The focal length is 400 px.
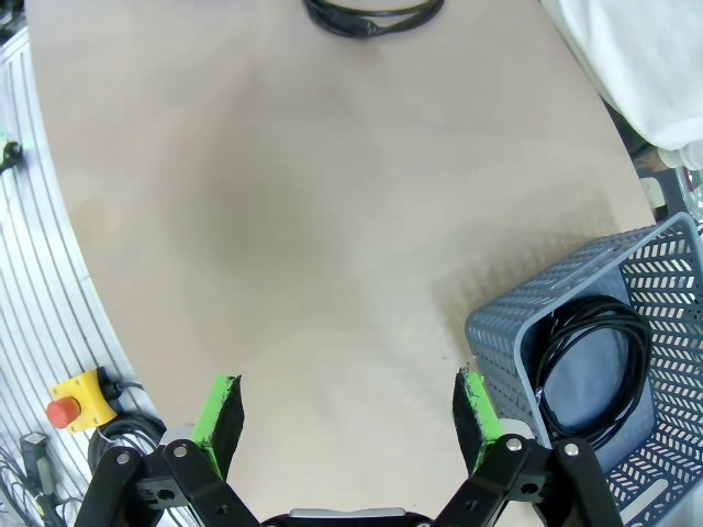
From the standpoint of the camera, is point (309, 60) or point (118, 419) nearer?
point (309, 60)

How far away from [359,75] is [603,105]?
0.961ft

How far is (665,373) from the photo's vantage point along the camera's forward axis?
349 mm

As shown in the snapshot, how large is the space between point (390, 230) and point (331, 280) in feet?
0.233

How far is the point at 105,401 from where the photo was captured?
1.465 ft

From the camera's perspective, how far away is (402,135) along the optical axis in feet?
1.182

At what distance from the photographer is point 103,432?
1.481ft

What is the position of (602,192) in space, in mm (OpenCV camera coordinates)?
(281, -89, 377)

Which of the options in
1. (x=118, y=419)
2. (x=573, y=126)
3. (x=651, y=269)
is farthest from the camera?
(x=118, y=419)

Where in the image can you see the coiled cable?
(374,12)

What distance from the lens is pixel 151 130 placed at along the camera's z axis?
342mm

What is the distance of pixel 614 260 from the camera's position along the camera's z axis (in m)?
0.249

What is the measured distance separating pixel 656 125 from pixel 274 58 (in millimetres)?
430

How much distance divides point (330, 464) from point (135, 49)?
0.482 metres

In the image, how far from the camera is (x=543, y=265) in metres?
0.372

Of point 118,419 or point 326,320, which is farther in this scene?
point 118,419

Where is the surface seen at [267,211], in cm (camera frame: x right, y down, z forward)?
(-7.7, -5.5, 35.2)

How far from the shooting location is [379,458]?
36.3 centimetres
